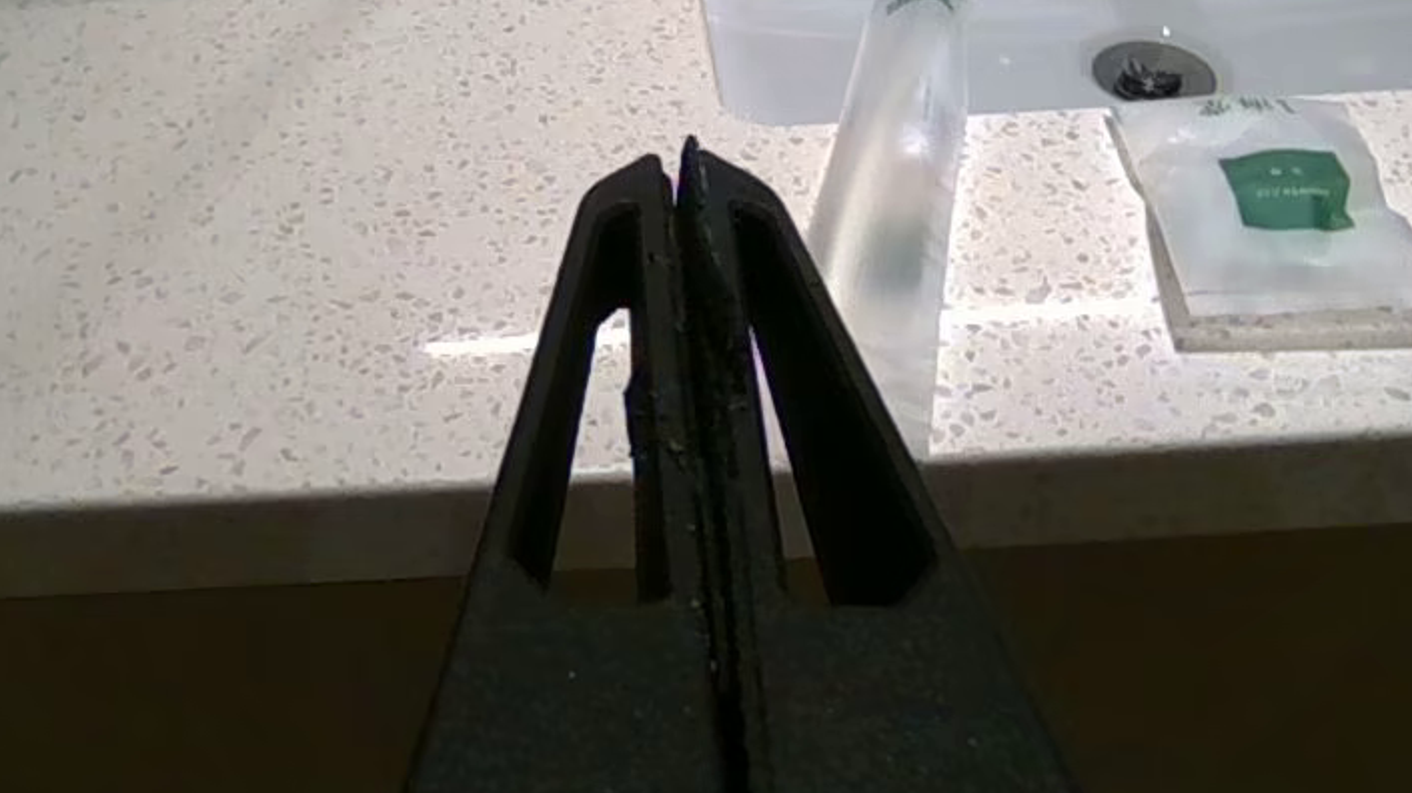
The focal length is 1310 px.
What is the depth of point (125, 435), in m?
0.324
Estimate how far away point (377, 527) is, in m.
0.315
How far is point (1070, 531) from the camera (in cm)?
31.9
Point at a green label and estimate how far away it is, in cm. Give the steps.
Location: (1292, 183)
Endpoints: (1232, 191), (1348, 191)
Span in pixels = 1348 - 1232 = 116 px
Actual span ≈ 2.8 cm
Depth = focal length × actual span / span in pixels = 1310 × 2.8 / 116 = 31.6 cm
